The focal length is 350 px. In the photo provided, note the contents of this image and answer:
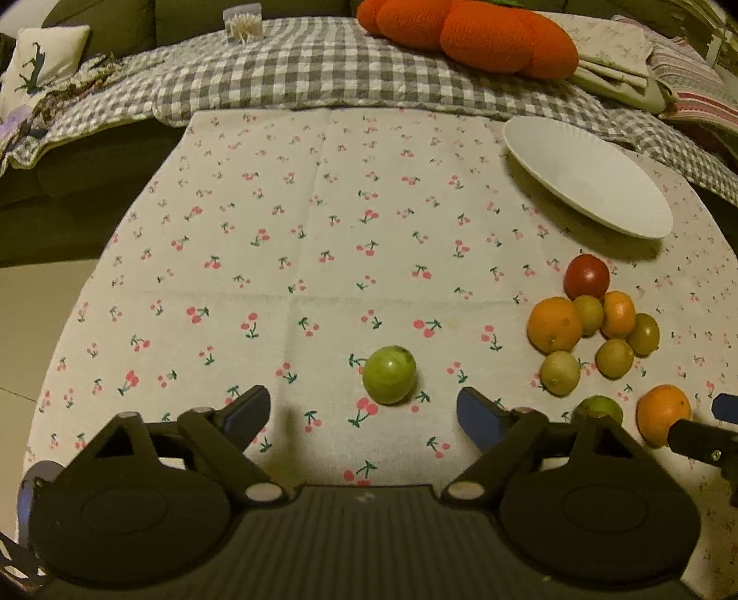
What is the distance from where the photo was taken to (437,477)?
0.159 meters

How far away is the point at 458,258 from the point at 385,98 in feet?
0.864

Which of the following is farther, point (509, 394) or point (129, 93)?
point (129, 93)

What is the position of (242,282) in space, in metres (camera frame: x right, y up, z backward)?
(-0.084, 0.019, -0.228)

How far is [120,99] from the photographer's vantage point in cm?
36.4

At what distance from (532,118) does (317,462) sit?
0.415 metres

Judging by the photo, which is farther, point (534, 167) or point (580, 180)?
point (580, 180)

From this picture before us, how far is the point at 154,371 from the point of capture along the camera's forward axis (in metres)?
0.187

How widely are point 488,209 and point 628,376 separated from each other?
0.591 ft

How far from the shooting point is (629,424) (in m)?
0.169

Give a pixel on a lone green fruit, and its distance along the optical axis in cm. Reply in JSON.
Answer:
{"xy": [389, 381], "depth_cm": 16.7}

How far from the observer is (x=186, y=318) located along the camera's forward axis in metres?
0.211

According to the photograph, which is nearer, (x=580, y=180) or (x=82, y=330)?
(x=82, y=330)

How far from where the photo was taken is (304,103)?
1.222ft

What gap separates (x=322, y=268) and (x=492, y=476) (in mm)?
192

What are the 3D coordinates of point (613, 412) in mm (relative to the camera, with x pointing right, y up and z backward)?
(143, -59, -153)

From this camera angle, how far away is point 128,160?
1.373 feet

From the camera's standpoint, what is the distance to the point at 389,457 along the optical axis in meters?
0.166
